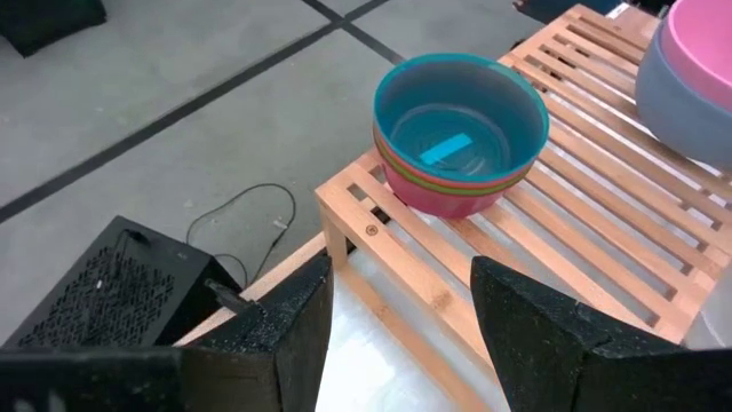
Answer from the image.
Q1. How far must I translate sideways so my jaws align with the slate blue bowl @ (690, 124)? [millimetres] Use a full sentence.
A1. The off-center distance of the slate blue bowl @ (690, 124) from the gripper centerline is 234 millimetres to the right.

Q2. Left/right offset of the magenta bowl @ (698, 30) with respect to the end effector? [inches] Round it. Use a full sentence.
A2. The lateral move that lines the hand up with the magenta bowl @ (698, 30) is 11 inches to the right.

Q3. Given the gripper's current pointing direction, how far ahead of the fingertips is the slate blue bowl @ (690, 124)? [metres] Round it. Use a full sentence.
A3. The approach depth from the fingertips to the slate blue bowl @ (690, 124) is about 0.19 metres.

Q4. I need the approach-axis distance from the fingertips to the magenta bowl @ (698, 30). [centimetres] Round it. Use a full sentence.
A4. Looking down the gripper's axis, the fingertips are behind the magenta bowl @ (698, 30) by 25 centimetres.

